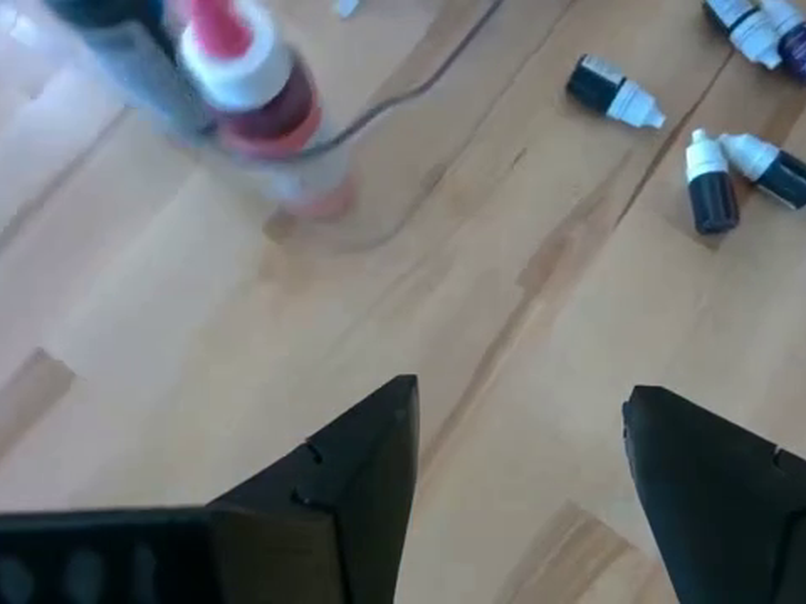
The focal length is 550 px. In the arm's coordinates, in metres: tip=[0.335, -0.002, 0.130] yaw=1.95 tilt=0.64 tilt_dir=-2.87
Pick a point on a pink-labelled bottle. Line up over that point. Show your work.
Pink-labelled bottle: at (251, 74)
Spot straight below the gripper: (480, 435)
Error right in the picture ≈ -0.074 m
Error up in the picture ≈ 0.095 m
Picture right, in the arm's axes = (cos(yaw), sin(yaw)) = (cos(1.95), sin(1.95)) = (-0.370, 0.929)
Picture up, in the arm's axes = (-sin(yaw), cos(yaw)) = (-0.929, -0.370)
Move = error right × picture right + error up × picture up = -0.074 × (-0.370, 0.929) + 0.095 × (-0.929, -0.370) = (-0.061, -0.104) m
Goal = tip + move = (0.335, -0.002) + (-0.061, -0.104) = (0.274, -0.106) m
Distance to move = √((-0.061)² + (-0.104)²) = 0.121 m
Lined up before moving (within 0.02 m)? 0.121 ≥ 0.02, so no
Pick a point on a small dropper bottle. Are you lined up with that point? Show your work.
Small dropper bottle: at (714, 203)
Spot straight below the gripper: (480, 435)
Error right in the picture ≈ 0.100 m
Error up in the picture ≈ 0.097 m
Picture right, in the arm's axes = (cos(yaw), sin(yaw)) = (cos(1.95), sin(1.95)) = (-0.370, 0.929)
Picture up, in the arm's axes = (-sin(yaw), cos(yaw)) = (-0.929, -0.370)
Move = error right × picture right + error up × picture up = 0.100 × (-0.370, 0.929) + 0.097 × (-0.929, -0.370) = (-0.127, 0.057) m
Goal = tip + move = (0.335, -0.002) + (-0.127, 0.057) = (0.208, 0.055) m
Distance to move = √((-0.127)² + 0.057²) = 0.139 m
Lined up (within 0.02 m)? 0.139 ≥ 0.02, so no
